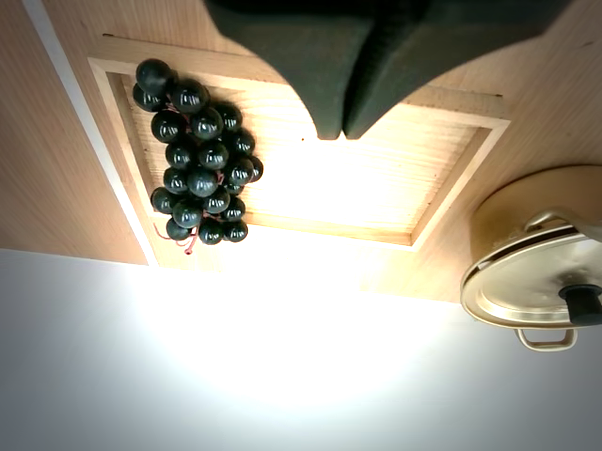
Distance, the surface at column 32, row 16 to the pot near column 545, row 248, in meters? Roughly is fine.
0.36m
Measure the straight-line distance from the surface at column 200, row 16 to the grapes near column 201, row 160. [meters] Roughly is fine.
Somewhere around 0.08m.
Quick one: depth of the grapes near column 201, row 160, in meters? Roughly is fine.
Somewhere near 0.24m.
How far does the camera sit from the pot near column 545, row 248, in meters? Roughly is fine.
It's roughly 0.25m from the lens.
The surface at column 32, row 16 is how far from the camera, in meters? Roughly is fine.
Maybe 0.22m.
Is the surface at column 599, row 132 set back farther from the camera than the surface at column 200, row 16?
yep
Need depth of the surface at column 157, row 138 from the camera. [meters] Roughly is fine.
The camera is 0.23m from the surface at column 157, row 138.
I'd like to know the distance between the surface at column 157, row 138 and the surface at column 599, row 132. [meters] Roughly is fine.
Around 0.30m.
